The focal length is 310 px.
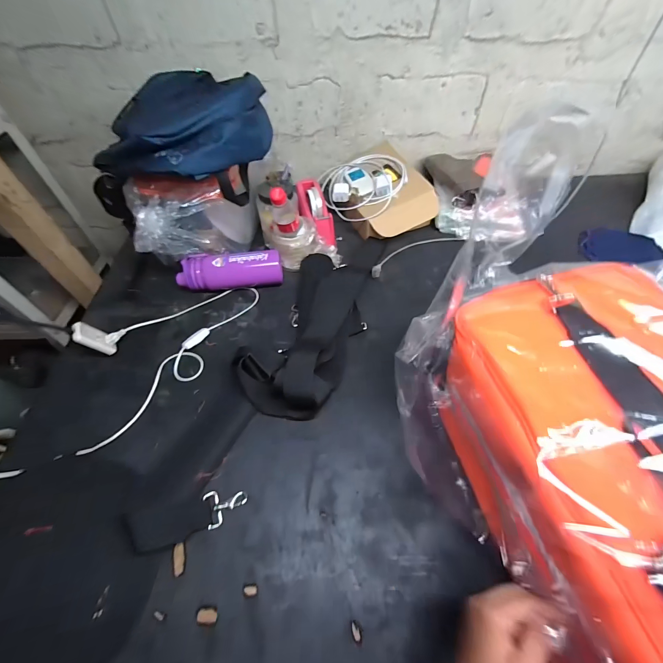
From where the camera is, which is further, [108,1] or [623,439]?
[108,1]

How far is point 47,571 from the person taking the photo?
0.41m

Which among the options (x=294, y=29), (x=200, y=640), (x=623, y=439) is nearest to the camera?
(x=623, y=439)

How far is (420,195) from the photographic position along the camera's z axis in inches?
31.74

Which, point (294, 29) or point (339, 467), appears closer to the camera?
point (339, 467)

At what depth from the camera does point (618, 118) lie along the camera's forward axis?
90.8 cm

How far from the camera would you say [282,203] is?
606 millimetres

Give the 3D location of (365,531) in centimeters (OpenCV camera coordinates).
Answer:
(5.0, 29.2, 44.7)

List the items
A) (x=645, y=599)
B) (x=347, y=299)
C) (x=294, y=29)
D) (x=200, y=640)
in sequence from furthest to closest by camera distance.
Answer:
(x=294, y=29) > (x=347, y=299) > (x=200, y=640) > (x=645, y=599)

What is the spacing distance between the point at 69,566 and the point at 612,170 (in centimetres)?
165.6

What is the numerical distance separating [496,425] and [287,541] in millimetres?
332

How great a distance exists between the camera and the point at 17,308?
33.74 inches

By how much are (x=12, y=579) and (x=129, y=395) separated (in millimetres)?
281

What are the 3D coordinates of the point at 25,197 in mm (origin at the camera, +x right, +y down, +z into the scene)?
(-702, -306, 700)

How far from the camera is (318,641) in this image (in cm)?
37.7

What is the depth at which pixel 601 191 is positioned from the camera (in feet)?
2.82

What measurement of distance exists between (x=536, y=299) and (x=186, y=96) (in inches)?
31.31

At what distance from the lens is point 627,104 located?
88.6 cm

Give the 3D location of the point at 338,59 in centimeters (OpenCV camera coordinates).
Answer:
(2.0, -72.5, 81.6)

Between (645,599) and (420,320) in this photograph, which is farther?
(420,320)

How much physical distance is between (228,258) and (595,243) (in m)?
0.94

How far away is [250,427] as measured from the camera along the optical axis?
53.8 cm

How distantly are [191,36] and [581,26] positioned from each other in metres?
0.98
